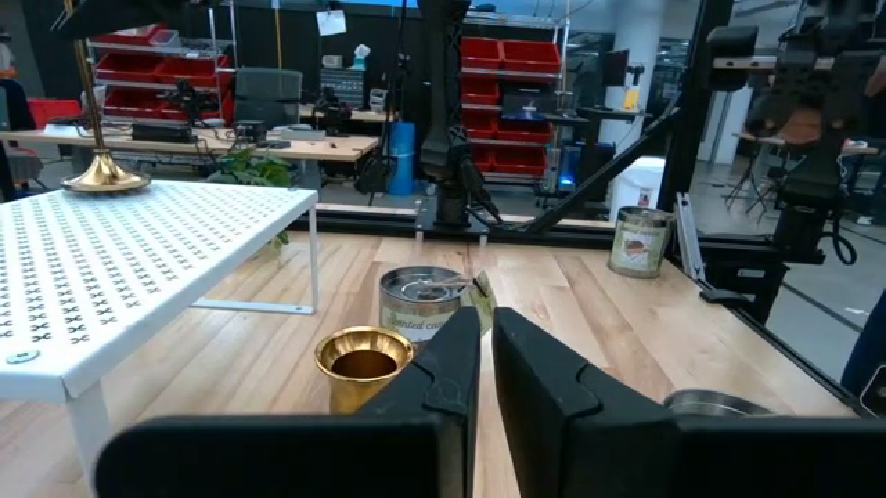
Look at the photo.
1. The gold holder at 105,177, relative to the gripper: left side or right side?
Left.
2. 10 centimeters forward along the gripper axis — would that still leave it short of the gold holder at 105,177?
Yes.
